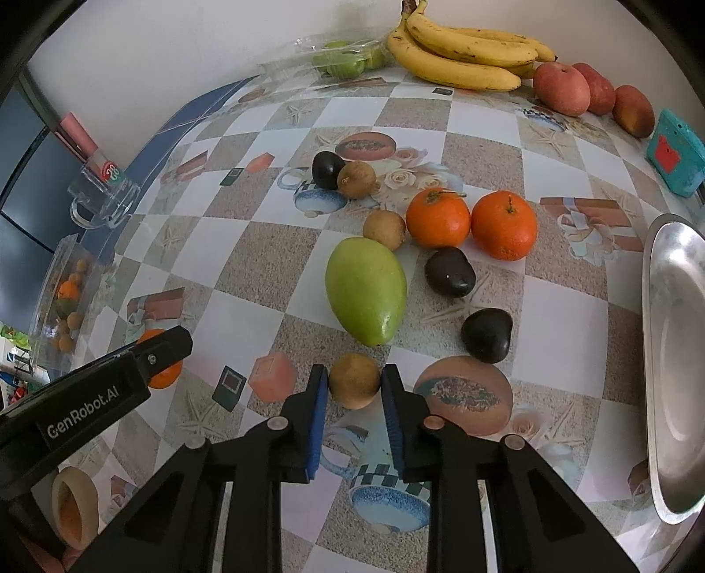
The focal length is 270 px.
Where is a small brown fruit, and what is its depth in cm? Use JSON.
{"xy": [356, 177], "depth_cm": 16.1}
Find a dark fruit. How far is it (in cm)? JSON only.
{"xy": [485, 333], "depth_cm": 11.3}
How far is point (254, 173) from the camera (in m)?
0.223
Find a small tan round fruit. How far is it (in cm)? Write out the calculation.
Position in the image: (353, 378)
Edge pixels: (340, 404), (367, 356)
Size in pixels = sqrt((367 - 340)^2 + (404 - 356)^2) = 55 px
Physical size ≈ 2.6 cm
Depth = focal length * physical size / size in pixels = 270 * 2.6 / 55 = 12.8 cm
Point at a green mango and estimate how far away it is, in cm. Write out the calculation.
Position in the image: (365, 279)
Edge pixels: (365, 238), (365, 345)
Size in pixels = 345 - 238 = 107 px
Physical size ≈ 5.0 cm
Depth = focal length * physical size / size in pixels = 270 * 5.0 / 107 = 12.6 cm
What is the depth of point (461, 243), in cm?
13.7
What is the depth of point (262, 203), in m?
0.202
